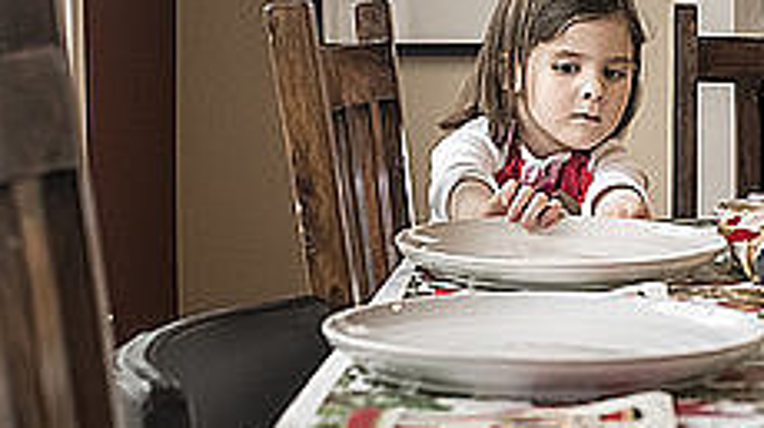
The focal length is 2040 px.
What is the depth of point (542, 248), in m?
1.912
